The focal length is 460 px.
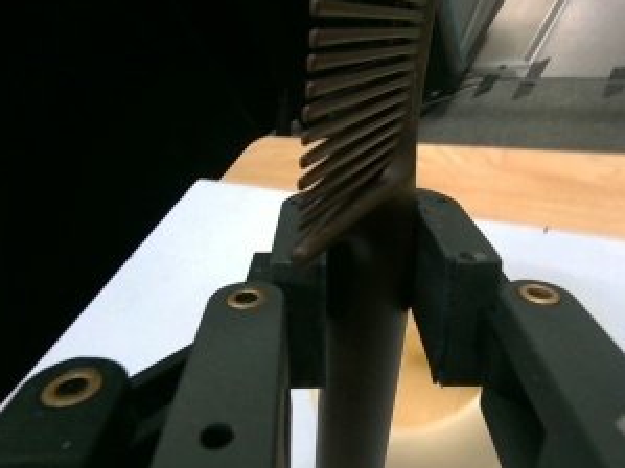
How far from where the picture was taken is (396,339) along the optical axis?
0.103 meters

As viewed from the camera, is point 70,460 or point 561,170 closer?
point 70,460

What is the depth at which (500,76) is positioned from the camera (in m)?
1.596

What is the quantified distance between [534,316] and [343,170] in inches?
1.58

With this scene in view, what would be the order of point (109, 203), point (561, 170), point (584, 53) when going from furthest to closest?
point (584, 53), point (109, 203), point (561, 170)

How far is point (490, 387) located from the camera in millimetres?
79

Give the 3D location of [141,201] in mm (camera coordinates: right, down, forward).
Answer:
(-397, -75, 1070)

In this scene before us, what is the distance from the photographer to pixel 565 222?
1.093ft

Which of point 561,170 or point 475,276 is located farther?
point 561,170

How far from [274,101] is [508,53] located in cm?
93.2

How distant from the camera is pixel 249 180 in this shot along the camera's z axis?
54.3 centimetres

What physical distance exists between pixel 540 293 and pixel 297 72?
4.620ft

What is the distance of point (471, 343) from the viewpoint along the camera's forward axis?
0.082 m

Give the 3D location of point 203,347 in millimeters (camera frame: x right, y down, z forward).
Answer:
(-16, 16, 65)

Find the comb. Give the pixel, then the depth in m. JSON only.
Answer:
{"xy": [366, 113], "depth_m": 0.081}

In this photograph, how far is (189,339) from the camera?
393 mm

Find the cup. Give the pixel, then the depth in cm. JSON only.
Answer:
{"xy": [435, 435], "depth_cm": 25.1}

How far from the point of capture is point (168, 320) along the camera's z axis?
1.378ft
